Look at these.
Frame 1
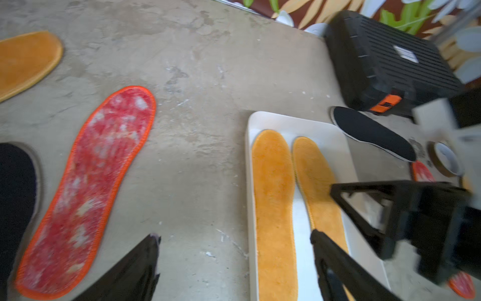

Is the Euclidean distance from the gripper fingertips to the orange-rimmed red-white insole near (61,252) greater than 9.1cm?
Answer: yes
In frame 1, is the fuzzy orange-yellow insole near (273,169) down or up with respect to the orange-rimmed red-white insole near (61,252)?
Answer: up
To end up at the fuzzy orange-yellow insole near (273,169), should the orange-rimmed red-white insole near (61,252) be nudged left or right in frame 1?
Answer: right
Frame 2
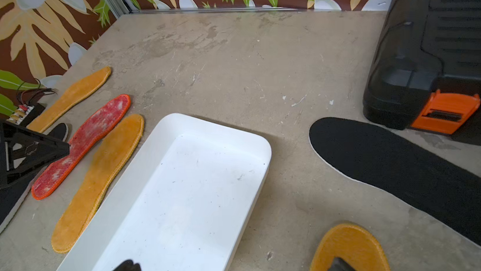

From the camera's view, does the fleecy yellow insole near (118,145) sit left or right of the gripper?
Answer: left
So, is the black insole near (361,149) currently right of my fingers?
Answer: yes
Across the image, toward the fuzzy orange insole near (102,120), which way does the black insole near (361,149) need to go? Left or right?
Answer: left
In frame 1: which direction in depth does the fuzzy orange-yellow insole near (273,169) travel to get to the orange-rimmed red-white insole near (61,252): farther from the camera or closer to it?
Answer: closer
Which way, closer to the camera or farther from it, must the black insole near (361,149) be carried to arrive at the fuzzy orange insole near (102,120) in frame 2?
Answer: farther
